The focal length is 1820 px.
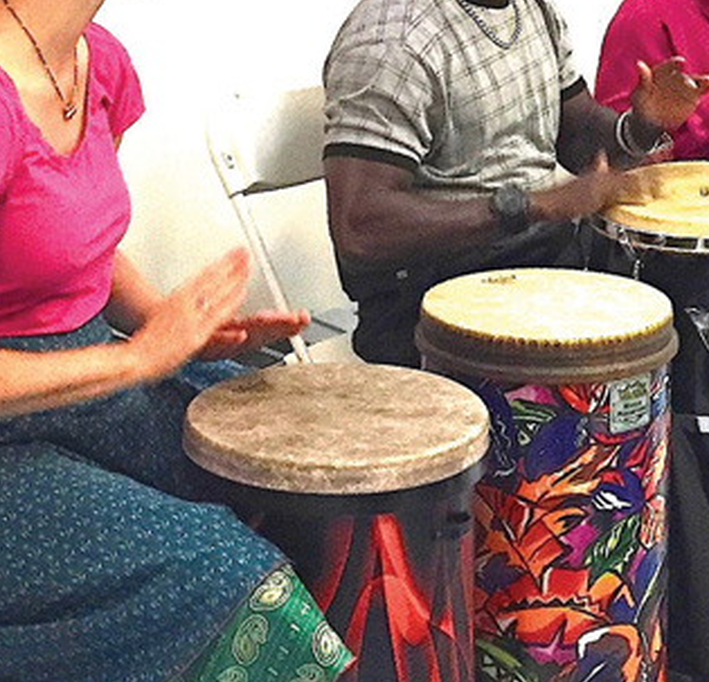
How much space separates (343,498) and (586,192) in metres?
0.77

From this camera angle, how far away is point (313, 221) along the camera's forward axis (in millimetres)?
3397

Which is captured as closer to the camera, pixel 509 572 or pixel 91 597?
pixel 91 597

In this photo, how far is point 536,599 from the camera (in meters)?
2.21

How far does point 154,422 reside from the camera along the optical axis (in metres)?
2.10

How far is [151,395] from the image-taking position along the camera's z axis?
214 centimetres

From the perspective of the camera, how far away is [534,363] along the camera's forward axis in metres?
2.10

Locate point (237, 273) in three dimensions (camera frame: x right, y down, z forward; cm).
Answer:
(-12, -7, 192)

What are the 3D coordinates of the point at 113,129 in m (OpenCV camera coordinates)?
(-0.29, -0.26, 2.20)

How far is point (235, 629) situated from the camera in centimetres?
182

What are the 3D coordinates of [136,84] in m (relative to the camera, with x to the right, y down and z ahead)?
(-0.27, -0.32, 2.22)

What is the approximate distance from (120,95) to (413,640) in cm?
75

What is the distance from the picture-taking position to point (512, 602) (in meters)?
2.22

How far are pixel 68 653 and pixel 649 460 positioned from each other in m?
0.76

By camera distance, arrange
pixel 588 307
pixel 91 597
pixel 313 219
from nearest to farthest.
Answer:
pixel 91 597, pixel 588 307, pixel 313 219

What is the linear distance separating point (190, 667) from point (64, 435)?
32cm

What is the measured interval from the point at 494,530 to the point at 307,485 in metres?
0.42

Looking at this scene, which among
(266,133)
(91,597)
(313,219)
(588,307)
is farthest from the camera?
(313,219)

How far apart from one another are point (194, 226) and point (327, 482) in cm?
135

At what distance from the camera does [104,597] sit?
1.84 metres

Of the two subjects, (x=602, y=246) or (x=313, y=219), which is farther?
(x=313, y=219)

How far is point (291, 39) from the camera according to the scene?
3.25 metres

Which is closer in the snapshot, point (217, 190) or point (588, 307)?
point (588, 307)
